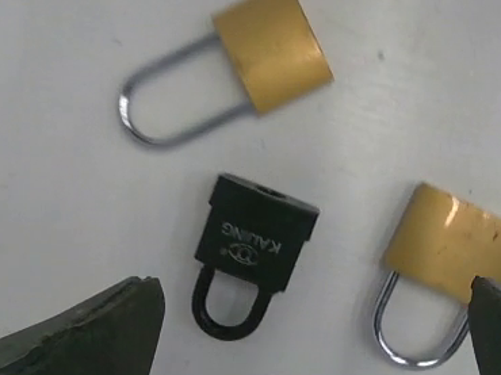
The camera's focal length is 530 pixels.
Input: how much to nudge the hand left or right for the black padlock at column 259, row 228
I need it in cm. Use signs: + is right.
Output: -2.9
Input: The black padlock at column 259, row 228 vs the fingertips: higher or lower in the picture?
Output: higher
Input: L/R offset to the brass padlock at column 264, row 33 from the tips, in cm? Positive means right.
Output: -2.7
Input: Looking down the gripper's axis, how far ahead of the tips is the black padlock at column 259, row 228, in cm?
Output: 9.5
